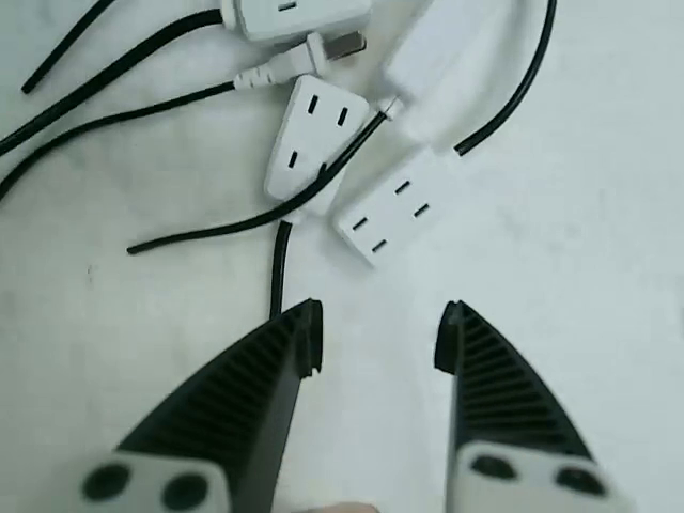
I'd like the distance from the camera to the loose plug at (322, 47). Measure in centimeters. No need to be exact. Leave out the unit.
18
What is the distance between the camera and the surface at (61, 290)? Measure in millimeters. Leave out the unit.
226
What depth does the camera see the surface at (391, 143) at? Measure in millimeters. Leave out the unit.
204
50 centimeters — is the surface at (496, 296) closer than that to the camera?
Yes.
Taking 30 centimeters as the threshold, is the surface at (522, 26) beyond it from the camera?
No.
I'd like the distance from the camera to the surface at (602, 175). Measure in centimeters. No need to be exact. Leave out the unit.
20
